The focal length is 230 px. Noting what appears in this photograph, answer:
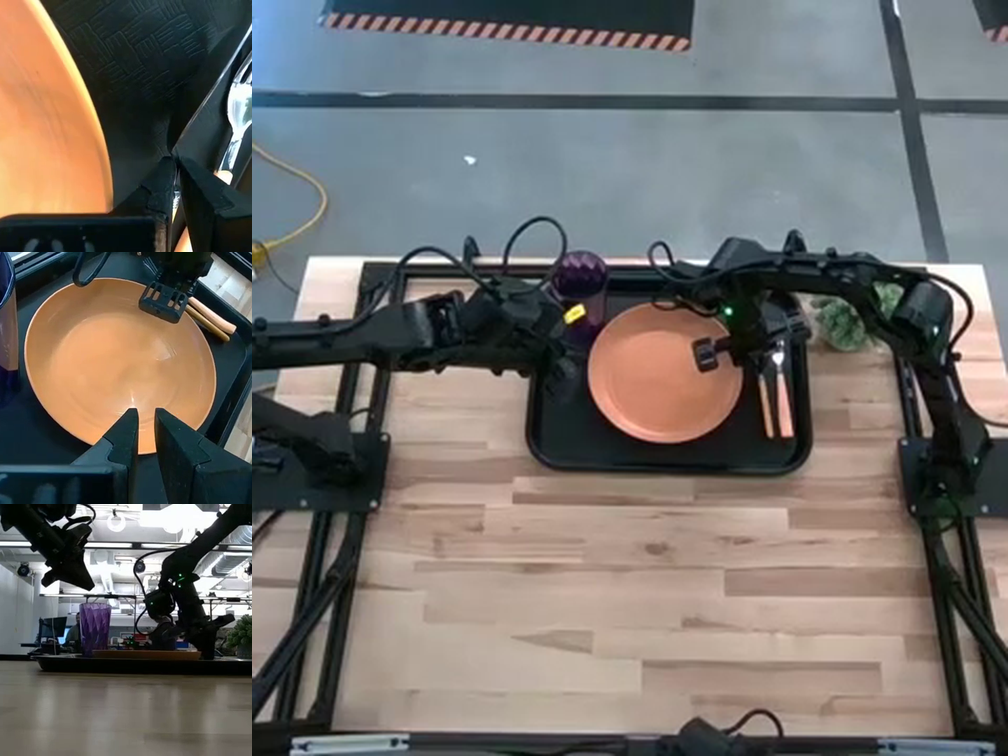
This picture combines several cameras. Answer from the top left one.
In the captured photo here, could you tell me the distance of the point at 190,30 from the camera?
8.9cm

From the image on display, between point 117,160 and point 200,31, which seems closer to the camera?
point 200,31

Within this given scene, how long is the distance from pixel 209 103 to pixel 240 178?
0.212 feet

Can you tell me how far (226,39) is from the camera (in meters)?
0.092

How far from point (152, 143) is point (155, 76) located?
0.115ft

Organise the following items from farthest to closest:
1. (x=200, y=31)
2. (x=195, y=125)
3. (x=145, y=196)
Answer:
1. (x=195, y=125)
2. (x=200, y=31)
3. (x=145, y=196)

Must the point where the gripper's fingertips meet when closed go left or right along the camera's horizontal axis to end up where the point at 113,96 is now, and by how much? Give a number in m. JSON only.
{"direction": "left", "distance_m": 0.030}

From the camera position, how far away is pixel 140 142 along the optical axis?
0.369ft

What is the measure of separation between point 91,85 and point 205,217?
65 mm

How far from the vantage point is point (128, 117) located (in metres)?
0.104

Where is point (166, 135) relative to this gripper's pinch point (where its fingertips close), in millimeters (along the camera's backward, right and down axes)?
(-7, -5, -14)

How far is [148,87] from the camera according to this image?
0.099 meters

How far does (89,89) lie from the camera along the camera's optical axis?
0.312 feet

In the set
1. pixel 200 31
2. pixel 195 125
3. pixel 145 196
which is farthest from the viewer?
pixel 195 125

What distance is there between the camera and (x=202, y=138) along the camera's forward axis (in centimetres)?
11.5

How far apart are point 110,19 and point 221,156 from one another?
0.088 m

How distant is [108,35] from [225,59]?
51 millimetres

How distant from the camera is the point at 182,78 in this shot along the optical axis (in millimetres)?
99

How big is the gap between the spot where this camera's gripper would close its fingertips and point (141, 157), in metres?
0.021

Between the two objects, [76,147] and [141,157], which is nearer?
[76,147]

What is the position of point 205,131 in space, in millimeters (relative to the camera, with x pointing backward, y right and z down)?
(-113, 41, 3)

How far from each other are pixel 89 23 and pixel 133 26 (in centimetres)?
1.6

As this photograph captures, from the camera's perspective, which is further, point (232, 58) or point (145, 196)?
point (232, 58)

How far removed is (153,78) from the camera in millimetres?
97

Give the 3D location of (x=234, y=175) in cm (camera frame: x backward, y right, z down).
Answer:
(-13.3, 6.8, 3.1)

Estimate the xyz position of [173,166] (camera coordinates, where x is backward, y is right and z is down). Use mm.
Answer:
(-90, 19, 16)

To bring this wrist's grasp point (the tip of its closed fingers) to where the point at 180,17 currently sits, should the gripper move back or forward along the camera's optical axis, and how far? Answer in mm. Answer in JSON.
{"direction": "back", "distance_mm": 20}
